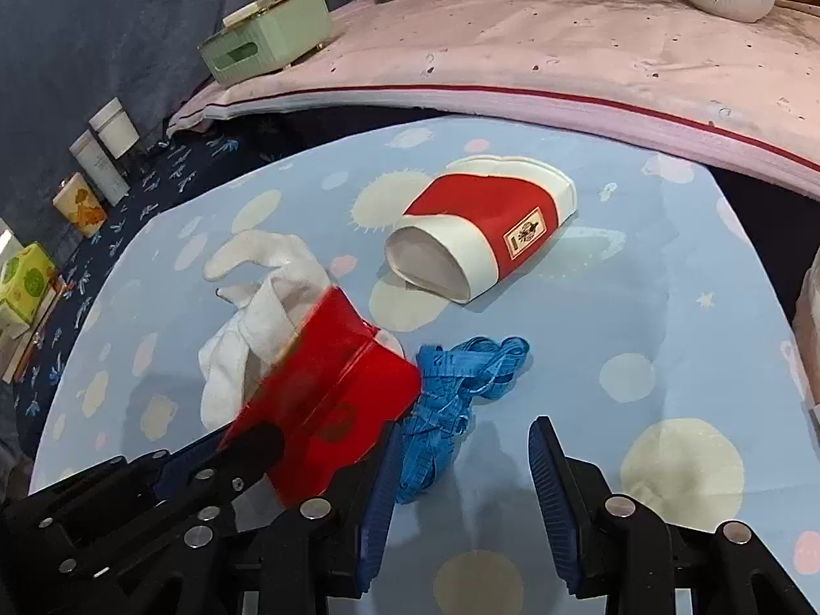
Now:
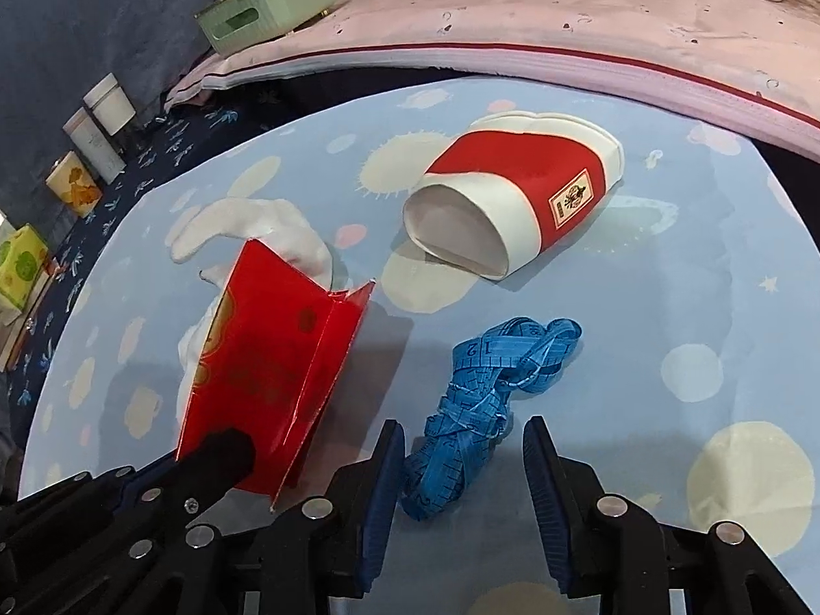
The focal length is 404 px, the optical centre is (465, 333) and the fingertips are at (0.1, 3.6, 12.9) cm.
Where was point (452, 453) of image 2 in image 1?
[424, 447]
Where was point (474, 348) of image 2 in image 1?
[440, 360]
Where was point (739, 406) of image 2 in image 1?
[669, 405]
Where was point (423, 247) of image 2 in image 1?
[403, 276]
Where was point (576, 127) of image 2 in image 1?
[534, 169]
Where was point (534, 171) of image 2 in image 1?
[492, 211]
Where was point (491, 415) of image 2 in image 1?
[455, 416]
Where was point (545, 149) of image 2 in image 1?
[504, 191]
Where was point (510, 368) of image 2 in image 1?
[470, 378]
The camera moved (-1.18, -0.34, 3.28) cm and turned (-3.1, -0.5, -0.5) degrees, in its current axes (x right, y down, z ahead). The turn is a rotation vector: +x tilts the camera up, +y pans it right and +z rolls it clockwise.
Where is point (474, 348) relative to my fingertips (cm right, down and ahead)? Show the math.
Same point in image 1: (440, 360)
Lens distortion: small
Corrected for the turn = (440, 360) rotated by (3.1, 0.5, 0.5) degrees = (443, 338)
Shift in x = 443 - 474 = -31 px
Pixels from centre = 443 - 465 = -22 px
Depth = (focal length * move right - pixels from centre * move ahead) / shift = (404 * (-1.18) - (-22) * 3.28) / (-31) = (-476.72 - (-72.16)) / (-31) = -404.56 / (-31) = 13.1 cm
Right of the camera = (x - centre x) * depth / focal length = (474 - 465) * 13.1 / 404 = 0.3 cm
Down from the camera = (y - centre y) * depth / focal length = (348 - 333) * 13.1 / 404 = 0.5 cm
Offset = (right, down, depth) - fingertips = (0.3, 0.5, 13.1) - (0.1, 3.6, 12.9) = (0.2, -3.1, 0.2) cm
Between the fingers? no
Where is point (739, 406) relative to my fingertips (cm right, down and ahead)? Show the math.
Same point in image 1: (669, 405)
Lens distortion: too large to triangulate
Depth ~ 11.9 cm
Right of the camera ~ 9.9 cm
Down from the camera ~ 2.6 cm
Offset = (right, down, depth) - fingertips = (9.9, 2.6, 11.9) - (0.1, 3.6, 12.9) = (9.8, -1.0, -1.0) cm
Between the fingers? no
